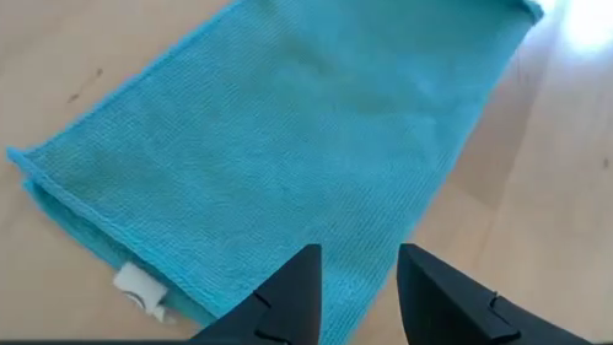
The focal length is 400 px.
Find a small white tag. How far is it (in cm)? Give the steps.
Position in the image: (139, 286)
Edges: (136, 302), (154, 279)
Apparent span = √((154 - 136)² + (302 - 279)²) = 29 px
True span ≈ 1.1 cm
Depth = focal length · true span / apparent span = 400 · 1.1 / 29 = 15.2 cm
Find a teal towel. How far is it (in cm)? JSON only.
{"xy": [275, 145], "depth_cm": 19.8}
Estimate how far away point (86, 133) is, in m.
0.174
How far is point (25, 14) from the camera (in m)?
0.183
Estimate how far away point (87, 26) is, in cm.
19.1
